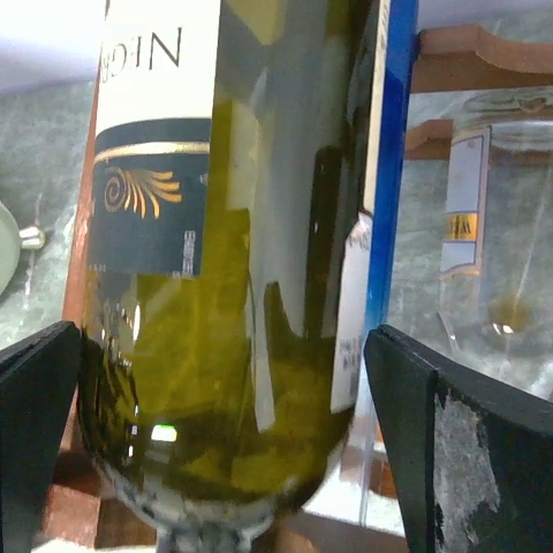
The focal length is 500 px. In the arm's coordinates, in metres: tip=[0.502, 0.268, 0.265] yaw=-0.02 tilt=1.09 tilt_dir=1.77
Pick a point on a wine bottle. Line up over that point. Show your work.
Wine bottle: at (220, 371)
Going straight down, the gripper lands at: (222, 336)
Gap right in the image ≈ 0.016 m
Gap up in the image ≈ -0.010 m
Image right, in the arm's axes = (cos(yaw), sin(yaw)) = (cos(-0.02), sin(-0.02)) = (1.000, -0.020)
Image up, in the arm's axes = (-sin(yaw), cos(yaw)) = (0.020, 1.000)
Move = gap right × image right + gap up × image up = 0.016 × (1.000, -0.020) + (-0.010) × (0.020, 1.000) = (0.016, -0.010) m
Goal = tip + move = (0.502, 0.268) + (0.016, -0.010) = (0.518, 0.258) m
Distance to move = √(0.016² + (-0.010)²) = 0.019 m
Lined up already (within 0.02 m)? 0.019 < 0.02, so yes
